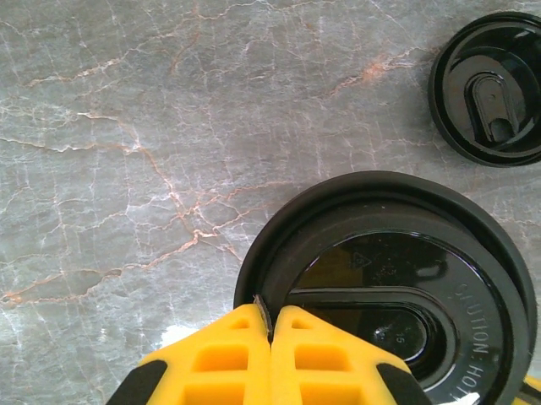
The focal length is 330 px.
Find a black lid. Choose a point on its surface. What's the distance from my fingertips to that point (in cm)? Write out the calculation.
Where the fingertips would meet: pixel (270, 326), depth ≈ 9.4 cm
Black lid: pixel (485, 76), depth ≈ 20.6 cm
Ahead = object depth − fingertip depth = 20.6 − 9.4 = 11.2 cm
Right of the fingertips ≈ 13.6 cm
Down from the fingertips ≈ -11.4 cm
Distance = √(ahead² + right² + down²) = √(11.2² + 13.6² + (-11.4)²) = 21.0 cm
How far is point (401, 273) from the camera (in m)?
0.090
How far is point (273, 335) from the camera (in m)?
0.074
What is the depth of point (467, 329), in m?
0.091
